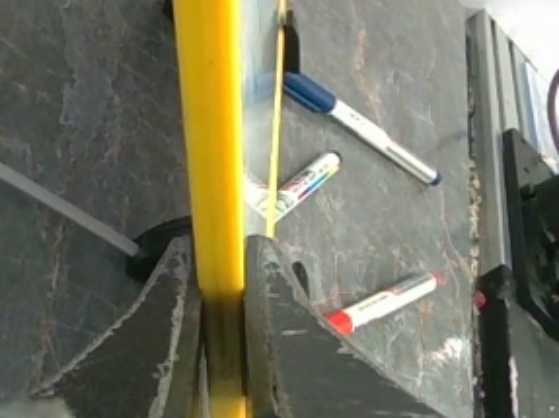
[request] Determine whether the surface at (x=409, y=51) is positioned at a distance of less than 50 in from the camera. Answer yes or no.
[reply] Yes.
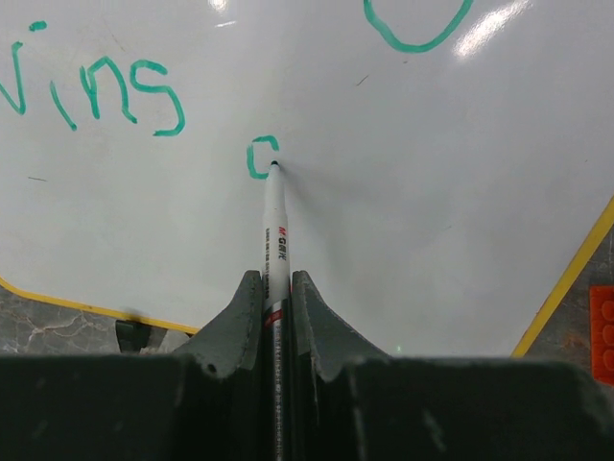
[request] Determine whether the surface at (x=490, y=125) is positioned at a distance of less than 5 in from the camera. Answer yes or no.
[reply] No.
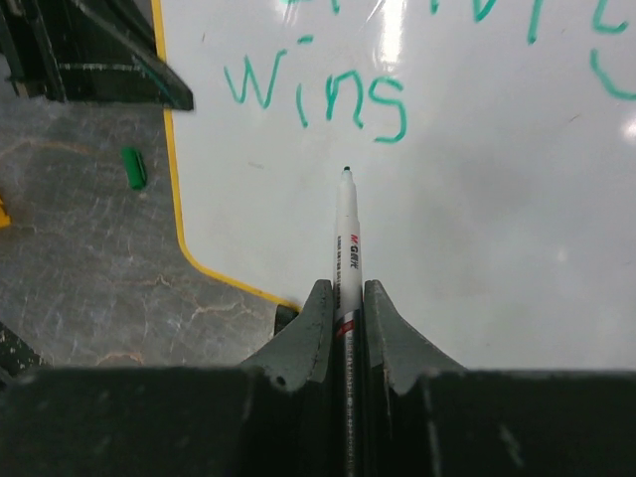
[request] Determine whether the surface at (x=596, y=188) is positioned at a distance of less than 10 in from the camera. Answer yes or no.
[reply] Yes.
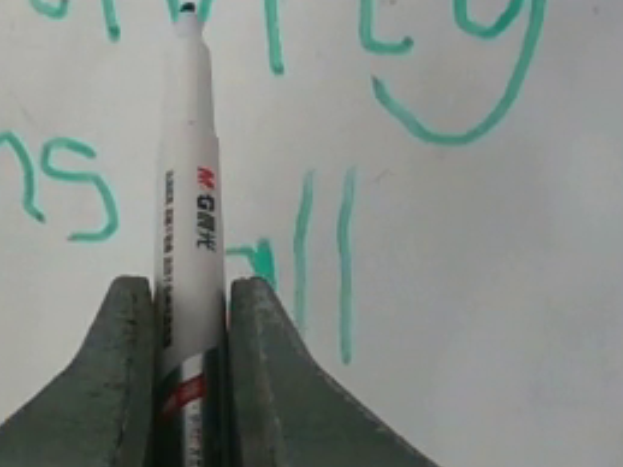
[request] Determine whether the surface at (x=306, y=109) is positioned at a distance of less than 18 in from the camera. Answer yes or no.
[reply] Yes.
